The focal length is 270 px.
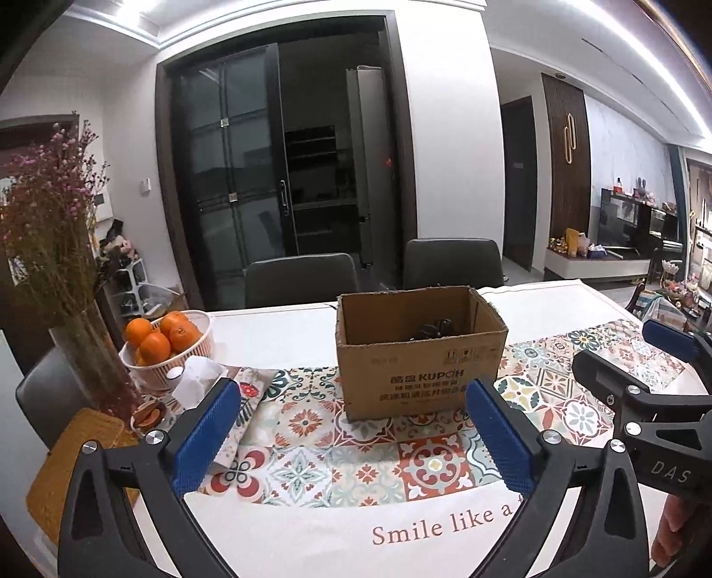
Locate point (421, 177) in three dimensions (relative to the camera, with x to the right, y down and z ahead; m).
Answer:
(0.376, -0.691, 1.365)

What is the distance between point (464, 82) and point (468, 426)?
1.701 meters

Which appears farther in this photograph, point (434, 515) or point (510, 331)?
point (510, 331)

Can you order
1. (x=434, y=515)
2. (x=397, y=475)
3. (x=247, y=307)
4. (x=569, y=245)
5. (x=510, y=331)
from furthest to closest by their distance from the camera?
1. (x=569, y=245)
2. (x=247, y=307)
3. (x=510, y=331)
4. (x=397, y=475)
5. (x=434, y=515)

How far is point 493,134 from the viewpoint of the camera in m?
1.237

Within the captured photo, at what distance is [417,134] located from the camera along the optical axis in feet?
4.128

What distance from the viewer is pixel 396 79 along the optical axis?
3.638 ft

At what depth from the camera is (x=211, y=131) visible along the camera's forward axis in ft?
4.194

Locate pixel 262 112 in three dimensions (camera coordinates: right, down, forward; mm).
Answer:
(-530, -1114, 1259)

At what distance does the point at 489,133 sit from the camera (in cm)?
123.6

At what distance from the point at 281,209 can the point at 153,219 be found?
90.0cm

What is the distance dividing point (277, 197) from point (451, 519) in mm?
1635

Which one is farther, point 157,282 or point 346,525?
point 157,282

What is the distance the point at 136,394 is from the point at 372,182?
5.285 feet

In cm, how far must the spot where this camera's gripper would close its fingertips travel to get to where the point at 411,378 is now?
24.0

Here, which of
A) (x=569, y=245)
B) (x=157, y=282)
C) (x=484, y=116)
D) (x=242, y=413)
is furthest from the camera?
(x=569, y=245)

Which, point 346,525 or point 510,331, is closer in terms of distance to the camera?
point 346,525

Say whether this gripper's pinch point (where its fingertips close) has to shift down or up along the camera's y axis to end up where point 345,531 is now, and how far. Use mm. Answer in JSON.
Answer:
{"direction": "down", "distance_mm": 229}

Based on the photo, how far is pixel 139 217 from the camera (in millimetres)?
1367

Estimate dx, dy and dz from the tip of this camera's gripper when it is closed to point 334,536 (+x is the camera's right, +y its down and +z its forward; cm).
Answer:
(-2.1, 23.3, 9.7)

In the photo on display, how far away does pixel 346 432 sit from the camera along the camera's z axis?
37.4 cm

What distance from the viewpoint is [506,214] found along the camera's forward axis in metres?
3.127

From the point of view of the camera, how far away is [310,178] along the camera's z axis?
217.8 centimetres

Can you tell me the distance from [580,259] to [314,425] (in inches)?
110.00

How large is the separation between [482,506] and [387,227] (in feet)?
5.395

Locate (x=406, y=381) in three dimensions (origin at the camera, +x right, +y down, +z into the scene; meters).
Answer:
(0.070, 0.105, 0.349)

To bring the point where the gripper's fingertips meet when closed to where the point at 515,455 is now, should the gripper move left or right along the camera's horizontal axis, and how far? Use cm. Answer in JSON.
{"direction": "right", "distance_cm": 5.2}
